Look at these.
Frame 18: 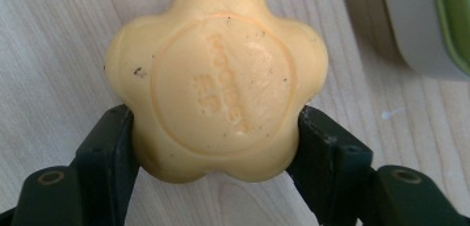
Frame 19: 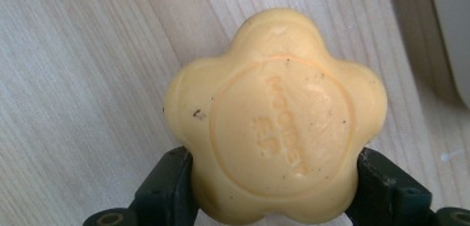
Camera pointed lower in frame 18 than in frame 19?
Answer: yes
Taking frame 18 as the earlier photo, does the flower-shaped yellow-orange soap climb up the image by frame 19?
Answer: no
